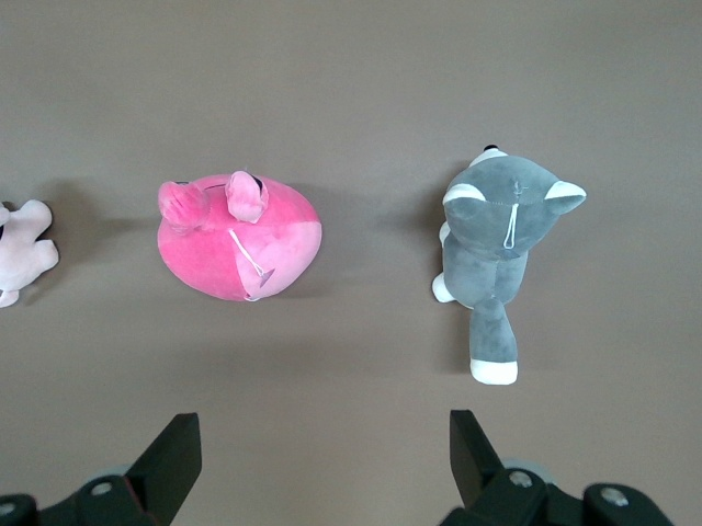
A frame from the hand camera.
### Is the plush toy at (239, 235) inside 71 centimetres of the manipulator's finger tips? (yes/no)
yes

